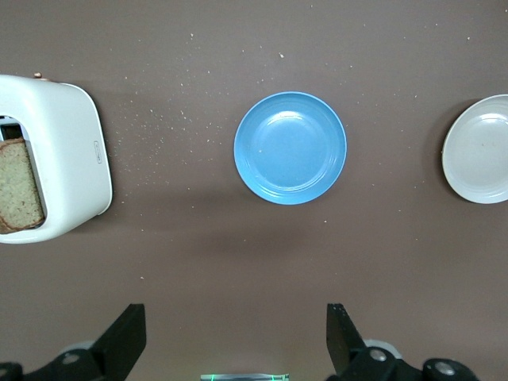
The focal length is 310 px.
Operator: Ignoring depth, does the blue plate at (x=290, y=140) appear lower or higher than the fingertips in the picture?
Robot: higher
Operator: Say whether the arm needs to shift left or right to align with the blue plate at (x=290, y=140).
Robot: right
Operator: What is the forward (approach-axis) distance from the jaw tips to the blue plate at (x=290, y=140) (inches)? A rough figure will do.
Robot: 16 inches
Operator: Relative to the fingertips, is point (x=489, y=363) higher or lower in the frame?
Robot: lower
